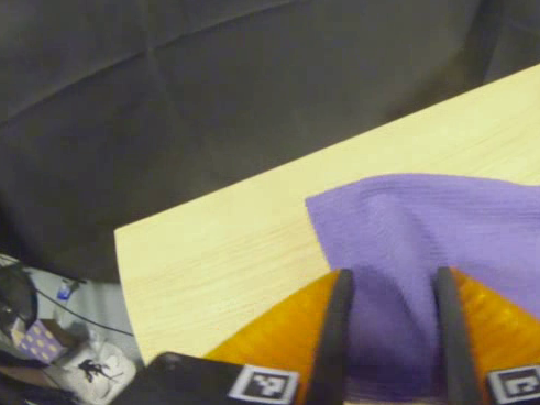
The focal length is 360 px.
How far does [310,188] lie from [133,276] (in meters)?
0.138

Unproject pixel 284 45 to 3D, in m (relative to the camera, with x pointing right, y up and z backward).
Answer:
(0.012, 0.332, -0.610)

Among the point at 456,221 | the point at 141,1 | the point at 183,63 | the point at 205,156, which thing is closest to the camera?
the point at 456,221

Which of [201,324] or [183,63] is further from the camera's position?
[183,63]

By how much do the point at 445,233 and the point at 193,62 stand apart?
0.588 meters

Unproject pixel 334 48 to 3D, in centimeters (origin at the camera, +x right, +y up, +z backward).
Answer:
(11.6, 34.7, -63.4)

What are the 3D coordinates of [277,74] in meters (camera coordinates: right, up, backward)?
(0.005, 0.282, -0.656)

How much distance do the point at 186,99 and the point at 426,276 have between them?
62.4 centimetres

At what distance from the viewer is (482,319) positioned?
98 millimetres

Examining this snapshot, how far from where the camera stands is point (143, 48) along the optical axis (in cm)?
56.4

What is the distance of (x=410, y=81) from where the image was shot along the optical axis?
726 mm

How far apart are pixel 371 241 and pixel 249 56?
1.846 feet

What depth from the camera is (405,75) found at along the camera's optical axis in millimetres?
711

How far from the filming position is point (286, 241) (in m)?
0.201

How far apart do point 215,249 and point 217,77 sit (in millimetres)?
520

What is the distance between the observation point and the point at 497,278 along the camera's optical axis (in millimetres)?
141

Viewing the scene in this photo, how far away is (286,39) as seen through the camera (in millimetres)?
601

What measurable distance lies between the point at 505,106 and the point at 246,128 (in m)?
0.573

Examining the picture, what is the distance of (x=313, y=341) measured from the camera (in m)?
0.104

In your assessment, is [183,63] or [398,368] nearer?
[398,368]

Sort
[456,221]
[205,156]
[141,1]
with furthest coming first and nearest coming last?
[205,156] > [141,1] > [456,221]

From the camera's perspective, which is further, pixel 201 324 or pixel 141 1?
pixel 141 1

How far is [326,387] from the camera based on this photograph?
0.265 feet
